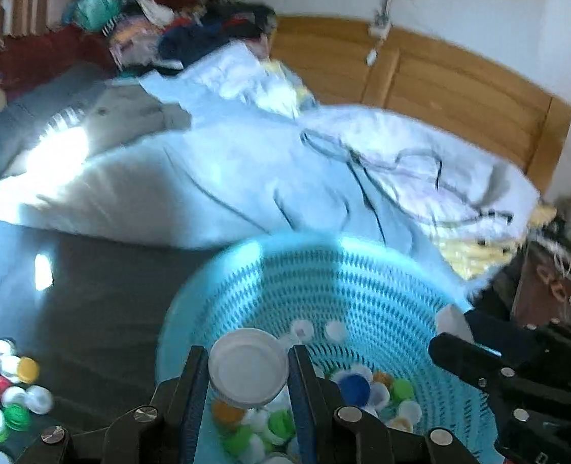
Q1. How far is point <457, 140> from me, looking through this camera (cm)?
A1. 79.1

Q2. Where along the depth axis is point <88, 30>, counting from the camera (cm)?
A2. 114.6

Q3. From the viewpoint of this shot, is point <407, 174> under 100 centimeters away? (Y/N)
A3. Y

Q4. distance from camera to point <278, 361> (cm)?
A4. 11.2

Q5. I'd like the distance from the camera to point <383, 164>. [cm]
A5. 70.5

